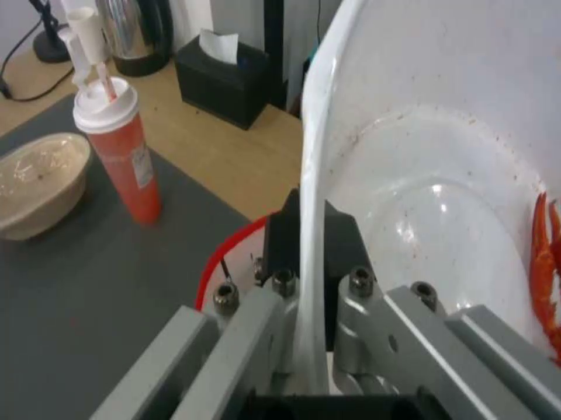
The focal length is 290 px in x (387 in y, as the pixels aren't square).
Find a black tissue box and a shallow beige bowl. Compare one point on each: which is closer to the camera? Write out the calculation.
Black tissue box: at (234, 92), depth ≈ 64.7 cm
Shallow beige bowl: at (44, 172), depth ≈ 55.1 cm
Compare the depths: 55.1 < 64.7
Answer: shallow beige bowl
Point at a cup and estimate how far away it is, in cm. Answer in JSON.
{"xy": [111, 124], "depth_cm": 39.9}
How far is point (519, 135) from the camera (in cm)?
17.7
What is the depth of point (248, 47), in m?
0.703
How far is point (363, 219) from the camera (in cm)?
18.5
